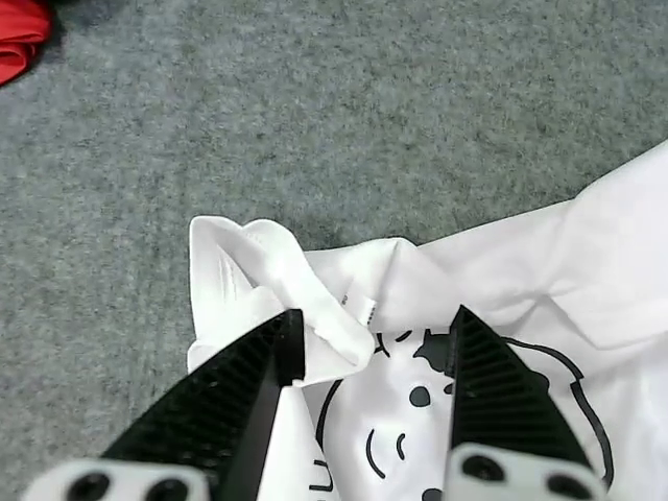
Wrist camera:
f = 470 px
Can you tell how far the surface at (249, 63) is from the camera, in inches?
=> 10.5 inches
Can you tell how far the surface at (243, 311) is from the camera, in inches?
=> 7.2 inches
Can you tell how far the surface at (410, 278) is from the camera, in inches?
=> 8.1 inches
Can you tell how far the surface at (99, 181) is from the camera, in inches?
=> 9.8 inches
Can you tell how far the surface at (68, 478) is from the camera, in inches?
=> 2.8 inches
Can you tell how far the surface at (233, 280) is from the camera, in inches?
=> 7.4 inches
